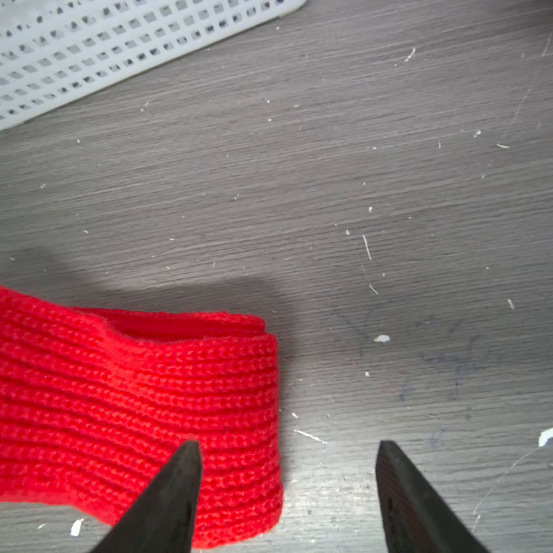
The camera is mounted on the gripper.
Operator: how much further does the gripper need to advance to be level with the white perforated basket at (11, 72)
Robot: Close to 15.0 centimeters.
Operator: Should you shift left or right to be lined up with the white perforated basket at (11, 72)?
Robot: Left, that's it.
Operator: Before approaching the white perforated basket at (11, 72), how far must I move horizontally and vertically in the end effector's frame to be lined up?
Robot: Move 17.2 centimeters to the left and 10.8 centimeters up.
